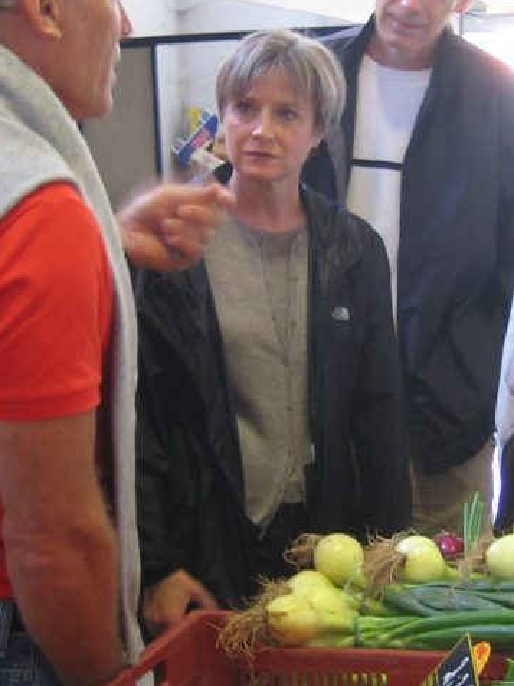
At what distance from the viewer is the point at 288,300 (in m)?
2.71

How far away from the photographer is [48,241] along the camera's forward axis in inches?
64.5

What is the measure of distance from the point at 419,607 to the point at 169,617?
438 mm

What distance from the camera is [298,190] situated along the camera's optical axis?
2797mm

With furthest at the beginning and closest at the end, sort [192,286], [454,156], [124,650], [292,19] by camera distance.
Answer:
[292,19] > [454,156] > [192,286] > [124,650]

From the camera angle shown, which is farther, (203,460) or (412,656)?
(203,460)

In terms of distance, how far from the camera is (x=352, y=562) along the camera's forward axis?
2.42 m

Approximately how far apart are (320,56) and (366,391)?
611 mm

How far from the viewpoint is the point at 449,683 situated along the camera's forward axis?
1.72m

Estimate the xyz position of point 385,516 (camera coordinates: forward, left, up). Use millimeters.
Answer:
(2799, -237, -321)

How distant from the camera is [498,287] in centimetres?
320

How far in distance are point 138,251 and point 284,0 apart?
278cm

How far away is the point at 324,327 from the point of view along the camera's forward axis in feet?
8.78

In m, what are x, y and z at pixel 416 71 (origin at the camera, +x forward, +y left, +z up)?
(3.24, -0.34, 0.58)

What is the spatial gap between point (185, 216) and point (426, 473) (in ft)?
3.65

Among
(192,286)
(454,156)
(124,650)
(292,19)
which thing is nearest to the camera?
(124,650)

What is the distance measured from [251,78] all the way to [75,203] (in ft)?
3.47

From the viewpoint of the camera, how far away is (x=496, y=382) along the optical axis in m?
3.19

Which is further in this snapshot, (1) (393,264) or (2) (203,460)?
(1) (393,264)

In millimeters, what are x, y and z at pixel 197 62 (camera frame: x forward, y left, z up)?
(8310, 322, 1535)

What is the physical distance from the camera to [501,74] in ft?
10.6

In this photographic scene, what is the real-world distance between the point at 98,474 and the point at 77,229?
343 millimetres

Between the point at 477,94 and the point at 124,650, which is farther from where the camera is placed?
the point at 477,94
